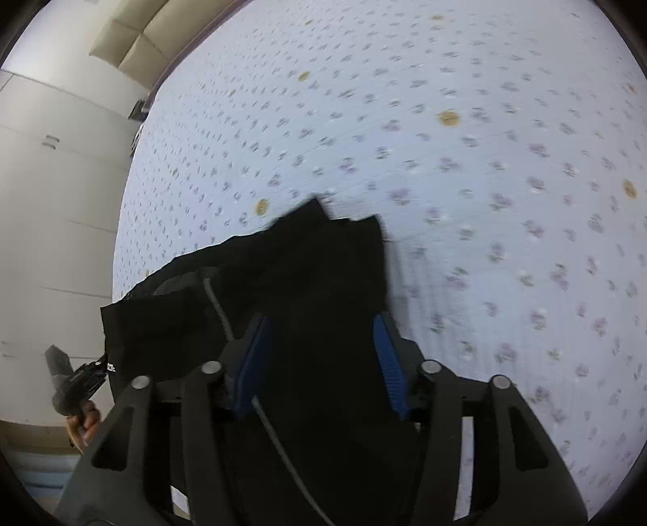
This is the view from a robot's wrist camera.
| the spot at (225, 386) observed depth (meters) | 0.070 |
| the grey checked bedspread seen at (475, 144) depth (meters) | No grey checked bedspread visible. |
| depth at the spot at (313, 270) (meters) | 0.172 |
